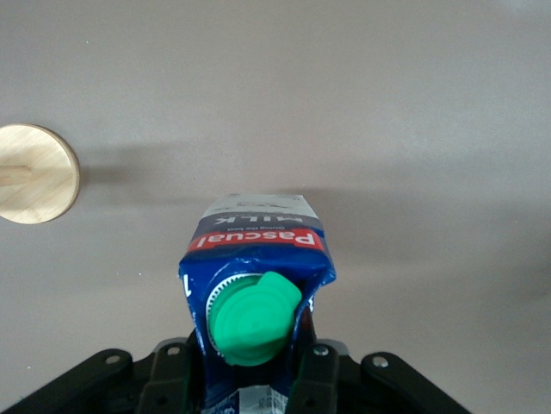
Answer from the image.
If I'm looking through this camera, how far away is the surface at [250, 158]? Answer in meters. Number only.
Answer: 0.435
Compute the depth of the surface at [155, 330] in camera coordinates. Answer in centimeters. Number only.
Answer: 46.4
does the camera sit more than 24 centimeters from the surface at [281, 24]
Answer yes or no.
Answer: Yes.
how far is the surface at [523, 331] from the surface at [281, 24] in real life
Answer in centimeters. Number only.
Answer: 54.8
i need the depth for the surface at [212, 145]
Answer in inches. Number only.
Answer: 16.9
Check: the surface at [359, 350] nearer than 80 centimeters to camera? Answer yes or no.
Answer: Yes.
